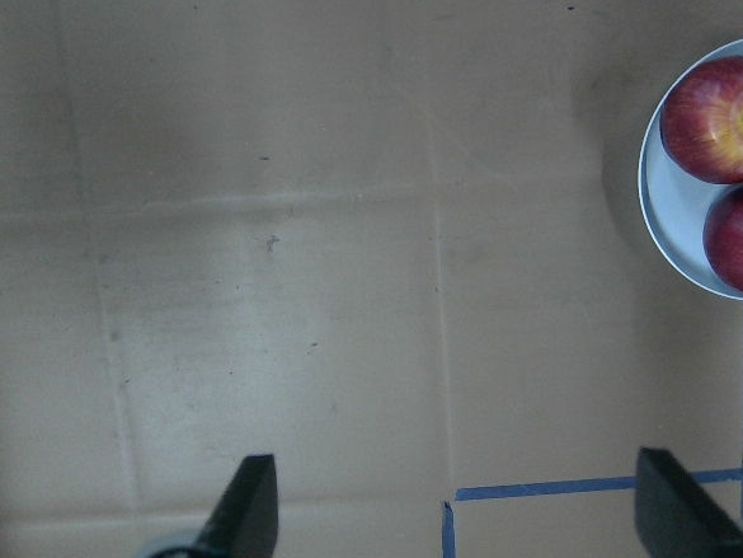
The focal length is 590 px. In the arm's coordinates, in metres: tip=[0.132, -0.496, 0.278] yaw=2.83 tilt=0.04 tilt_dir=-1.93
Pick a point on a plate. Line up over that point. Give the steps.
Plate: at (676, 201)
Going straight down, the gripper lands at: (425, 302)
Offset right in the image: about 0.179 m
Offset up in the image: about 0.071 m
Image right, in the arm's axes = (cos(yaw), sin(yaw)) = (cos(2.83), sin(2.83)) = (-0.952, 0.307)
Image up, in the arm's axes = (-sin(yaw), cos(yaw)) = (-0.307, -0.952)
Move = offset right * image right + offset up * image up = 0.179 * (-0.952, 0.307) + 0.071 * (-0.307, -0.952) = (-0.192, -0.013) m
New position = tip + move = (0.132, -0.496) + (-0.192, -0.013) = (-0.060, -0.509) m
Distance to move = sqrt((-0.192)^2 + (-0.013)^2) = 0.192 m
Lined up before the move (within 0.02 m)? 0.192 >= 0.02, so no
